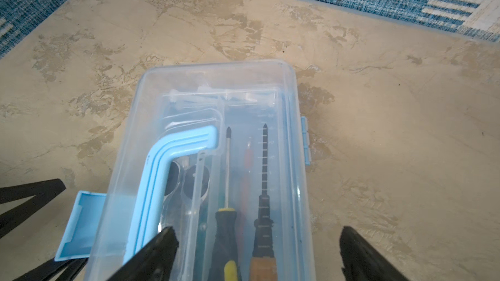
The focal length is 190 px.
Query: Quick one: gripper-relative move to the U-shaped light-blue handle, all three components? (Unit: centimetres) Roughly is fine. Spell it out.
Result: left: five centimetres / up: two centimetres / forward: six centimetres
